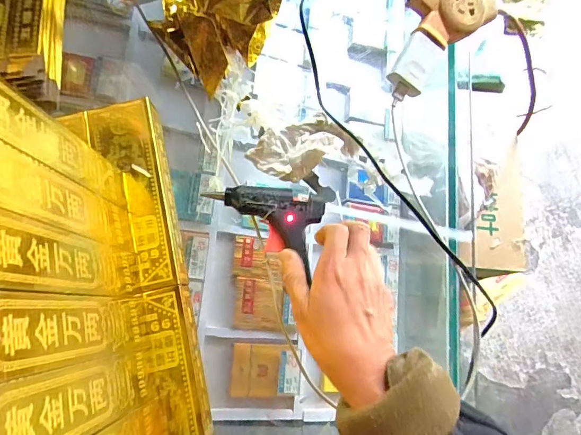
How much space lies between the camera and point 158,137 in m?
0.419

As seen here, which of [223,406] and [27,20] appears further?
[223,406]

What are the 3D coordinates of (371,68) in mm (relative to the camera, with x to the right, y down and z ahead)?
(133, -245, 655)

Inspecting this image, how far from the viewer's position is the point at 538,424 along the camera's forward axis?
1128mm

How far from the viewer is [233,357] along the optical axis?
0.512m

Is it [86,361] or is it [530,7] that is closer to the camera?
[86,361]

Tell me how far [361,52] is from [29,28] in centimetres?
45.9

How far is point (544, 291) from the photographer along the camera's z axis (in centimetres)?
120.3

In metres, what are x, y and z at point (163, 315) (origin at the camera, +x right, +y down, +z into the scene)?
(-0.116, 0.090, 0.364)

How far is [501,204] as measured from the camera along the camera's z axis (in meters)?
0.658

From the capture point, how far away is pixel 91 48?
0.517 metres

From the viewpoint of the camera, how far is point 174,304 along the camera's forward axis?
14.41 inches

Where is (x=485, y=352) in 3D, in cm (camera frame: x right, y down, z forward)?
(56.6, 39.2, 115.7)

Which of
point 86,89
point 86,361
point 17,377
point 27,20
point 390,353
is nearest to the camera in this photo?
point 17,377

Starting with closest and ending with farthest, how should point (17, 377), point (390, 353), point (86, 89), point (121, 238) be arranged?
point (17, 377)
point (390, 353)
point (121, 238)
point (86, 89)

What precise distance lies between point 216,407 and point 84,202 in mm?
322

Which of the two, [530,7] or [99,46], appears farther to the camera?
[530,7]

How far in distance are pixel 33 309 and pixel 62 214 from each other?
7.6cm

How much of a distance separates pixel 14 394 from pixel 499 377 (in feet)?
4.149

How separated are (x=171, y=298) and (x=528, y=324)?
3.874 ft

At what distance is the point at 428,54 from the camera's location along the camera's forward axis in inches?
16.68

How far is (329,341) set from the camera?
1.021ft

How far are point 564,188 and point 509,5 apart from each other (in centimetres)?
63.8
